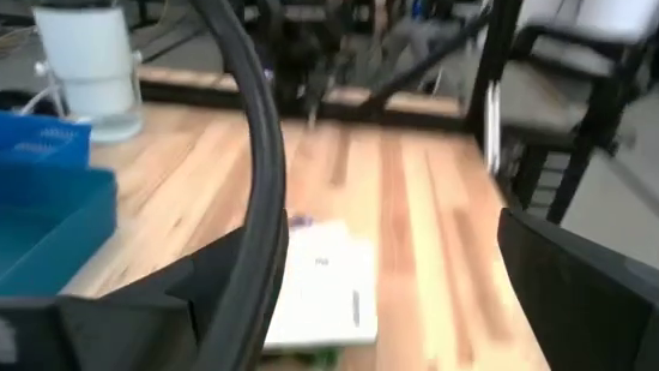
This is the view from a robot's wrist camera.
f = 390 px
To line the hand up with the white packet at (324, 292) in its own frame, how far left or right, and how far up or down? The gripper should go 0.040 meters left and 0.147 meters down.
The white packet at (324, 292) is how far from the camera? It's roughly 0.305 meters from the lens.
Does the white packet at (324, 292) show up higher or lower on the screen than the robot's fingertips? The white packet at (324, 292) is lower in the shot.
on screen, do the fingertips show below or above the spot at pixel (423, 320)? The fingertips appear above the spot at pixel (423, 320) in the image.
